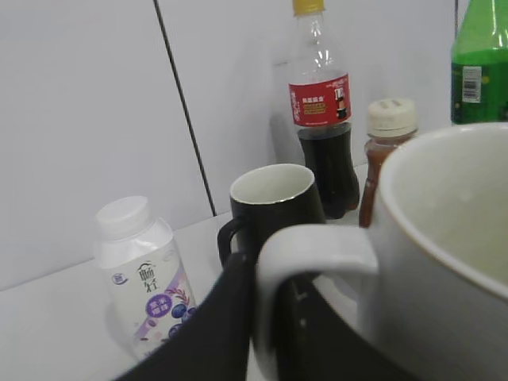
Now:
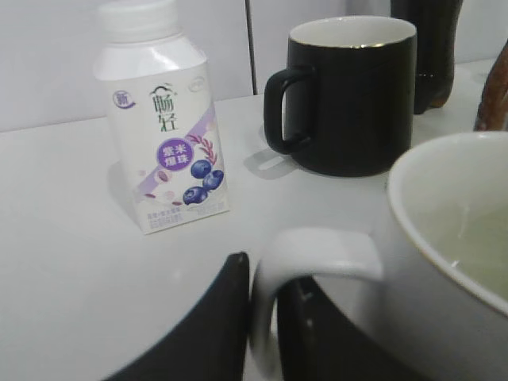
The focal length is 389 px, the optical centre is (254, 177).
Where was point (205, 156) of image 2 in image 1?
[181, 301]
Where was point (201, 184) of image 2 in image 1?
[180, 321]
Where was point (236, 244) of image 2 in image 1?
hidden
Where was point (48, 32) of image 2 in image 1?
[40, 202]
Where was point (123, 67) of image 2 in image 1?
[117, 256]
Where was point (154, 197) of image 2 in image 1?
[147, 339]
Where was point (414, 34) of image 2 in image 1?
[314, 181]
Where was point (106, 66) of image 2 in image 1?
[105, 257]
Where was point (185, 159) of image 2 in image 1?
[166, 307]
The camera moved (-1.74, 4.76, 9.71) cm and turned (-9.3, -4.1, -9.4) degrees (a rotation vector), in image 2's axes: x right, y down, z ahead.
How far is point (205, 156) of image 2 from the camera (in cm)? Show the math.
In image 1: (181, 301)
Lens distortion: small
With the camera's turn undone = (181, 301) rotated by (9.3, 4.1, 9.4) degrees = (198, 223)
Parallax in y = 223 - 156 = 67 px
Pixels from centre = 223 - 177 = 46 px
Depth = (focal length * move down - pixels from centre * move ahead) / parallax = (389 * 4.76 - 46 * 9.71) / 67 = (1851.64 - 446.66) / 67 = 1404.98 / 67 = 21.0 cm
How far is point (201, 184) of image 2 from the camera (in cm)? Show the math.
In image 1: (180, 321)
Lens distortion: small
With the camera's turn undone = (180, 321) rotated by (9.3, 4.1, 9.4) degrees = (195, 241)
Parallax in y = 241 - 184 = 57 px
Pixels from centre = 241 - 177 = 64 px
Depth = (focal length * move down - pixels from centre * move ahead) / parallax = (389 * 4.76 - 64 * 9.71) / 57 = (1851.64 - 621.44) / 57 = 1230.2 / 57 = 21.6 cm
